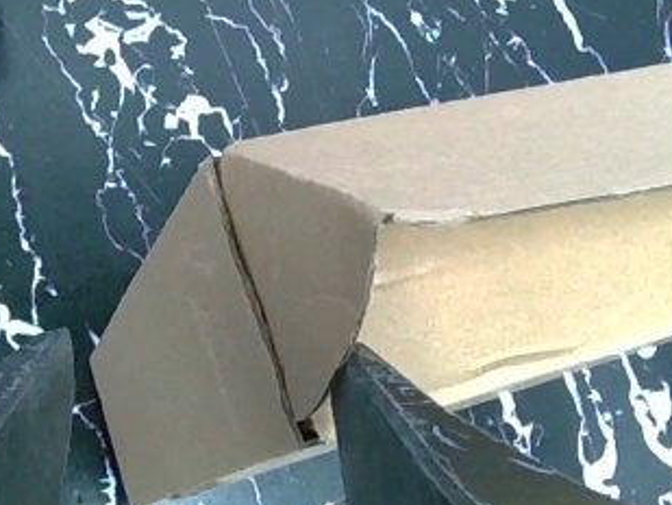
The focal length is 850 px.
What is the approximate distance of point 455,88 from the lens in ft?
1.457

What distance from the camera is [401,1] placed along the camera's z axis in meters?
0.450

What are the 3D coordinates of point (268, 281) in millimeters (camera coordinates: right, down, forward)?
(-13, 6, 164)

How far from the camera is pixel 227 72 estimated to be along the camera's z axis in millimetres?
400

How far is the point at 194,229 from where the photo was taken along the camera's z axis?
18.6cm

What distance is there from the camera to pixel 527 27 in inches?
18.66

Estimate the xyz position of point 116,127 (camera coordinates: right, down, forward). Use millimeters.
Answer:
(-98, -56, 371)

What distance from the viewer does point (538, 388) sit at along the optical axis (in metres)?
0.404

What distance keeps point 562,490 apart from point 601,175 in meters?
0.079

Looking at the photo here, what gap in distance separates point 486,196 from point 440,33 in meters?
0.323

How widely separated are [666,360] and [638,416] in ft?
0.115

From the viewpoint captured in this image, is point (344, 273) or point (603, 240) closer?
point (344, 273)

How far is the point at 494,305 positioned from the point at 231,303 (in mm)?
57

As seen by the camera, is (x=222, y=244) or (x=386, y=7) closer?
(x=222, y=244)

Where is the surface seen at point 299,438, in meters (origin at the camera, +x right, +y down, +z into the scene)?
(-0.008, 0.037, 0.168)

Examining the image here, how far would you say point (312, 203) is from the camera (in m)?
0.149

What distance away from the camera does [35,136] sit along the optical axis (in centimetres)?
35.6

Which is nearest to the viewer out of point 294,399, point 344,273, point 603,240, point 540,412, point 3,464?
point 3,464

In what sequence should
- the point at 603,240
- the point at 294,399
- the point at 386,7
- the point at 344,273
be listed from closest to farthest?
the point at 344,273 < the point at 294,399 < the point at 603,240 < the point at 386,7

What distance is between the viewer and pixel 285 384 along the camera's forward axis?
16.7cm

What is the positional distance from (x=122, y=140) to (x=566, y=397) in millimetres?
234

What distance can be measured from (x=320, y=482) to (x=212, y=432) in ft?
0.494
